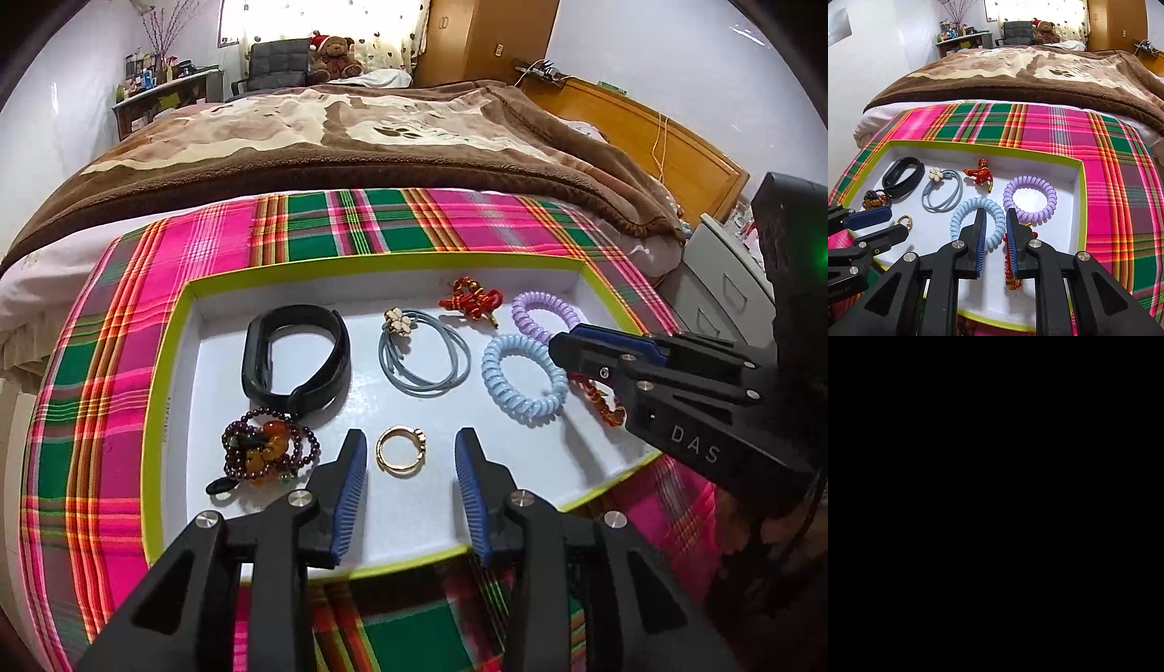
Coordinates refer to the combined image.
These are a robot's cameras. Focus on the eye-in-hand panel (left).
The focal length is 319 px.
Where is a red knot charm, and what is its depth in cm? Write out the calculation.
Location: (471, 300)
Edges: (466, 318), (481, 285)
Apparent size = sqrt((481 - 466)^2 + (318 - 285)^2) = 36 px
True size ≈ 2.3 cm
Distance = focal length * true size / apparent size = 319 * 2.3 / 36 = 20.4 cm
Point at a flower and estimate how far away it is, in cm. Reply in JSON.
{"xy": [425, 356], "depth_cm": 17.5}
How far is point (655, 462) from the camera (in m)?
0.154
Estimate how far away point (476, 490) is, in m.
0.088
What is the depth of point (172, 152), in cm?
44.5
